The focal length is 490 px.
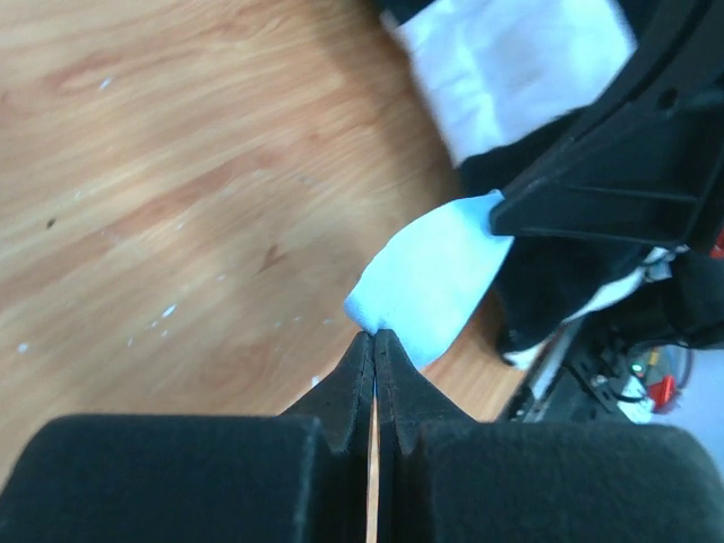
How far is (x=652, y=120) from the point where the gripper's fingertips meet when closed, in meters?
0.13

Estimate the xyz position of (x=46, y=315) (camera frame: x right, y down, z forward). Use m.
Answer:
(-0.162, 0.022, 0.254)

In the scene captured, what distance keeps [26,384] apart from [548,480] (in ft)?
0.91

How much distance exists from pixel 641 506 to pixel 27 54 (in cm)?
36.9

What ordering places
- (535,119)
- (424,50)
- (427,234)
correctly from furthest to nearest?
(424,50), (535,119), (427,234)

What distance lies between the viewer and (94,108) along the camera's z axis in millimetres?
303

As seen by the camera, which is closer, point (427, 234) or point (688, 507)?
point (688, 507)

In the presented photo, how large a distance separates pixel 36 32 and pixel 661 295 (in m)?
0.51

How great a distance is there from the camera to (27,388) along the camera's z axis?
24.0 cm

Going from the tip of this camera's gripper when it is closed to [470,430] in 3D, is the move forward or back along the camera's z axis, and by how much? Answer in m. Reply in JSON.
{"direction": "back", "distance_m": 0.116}

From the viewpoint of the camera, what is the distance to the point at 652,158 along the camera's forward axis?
0.617ft

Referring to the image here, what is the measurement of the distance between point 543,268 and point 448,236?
0.597 ft

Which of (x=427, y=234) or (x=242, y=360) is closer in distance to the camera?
(x=427, y=234)

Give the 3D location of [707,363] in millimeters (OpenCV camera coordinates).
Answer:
(418, 111, 568)

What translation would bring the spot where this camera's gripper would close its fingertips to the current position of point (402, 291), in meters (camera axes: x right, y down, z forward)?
(0.008, -0.014, 0.006)

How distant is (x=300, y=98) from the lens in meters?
0.39

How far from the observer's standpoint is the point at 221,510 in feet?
0.10

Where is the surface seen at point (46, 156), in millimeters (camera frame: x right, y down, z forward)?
(-177, -65, 280)

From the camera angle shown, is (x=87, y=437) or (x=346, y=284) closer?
(x=87, y=437)

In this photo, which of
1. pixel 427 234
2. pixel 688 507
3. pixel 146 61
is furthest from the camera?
pixel 146 61

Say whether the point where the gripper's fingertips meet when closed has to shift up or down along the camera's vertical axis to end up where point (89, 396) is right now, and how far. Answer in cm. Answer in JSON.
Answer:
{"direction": "down", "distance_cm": 4.4}

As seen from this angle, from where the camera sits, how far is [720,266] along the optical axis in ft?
1.25

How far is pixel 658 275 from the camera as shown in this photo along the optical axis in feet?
1.41

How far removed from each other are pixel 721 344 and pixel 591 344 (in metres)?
0.10

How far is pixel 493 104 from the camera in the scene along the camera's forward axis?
365 millimetres

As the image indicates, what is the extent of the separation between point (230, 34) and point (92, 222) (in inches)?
7.32

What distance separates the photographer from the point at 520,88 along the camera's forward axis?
355 mm
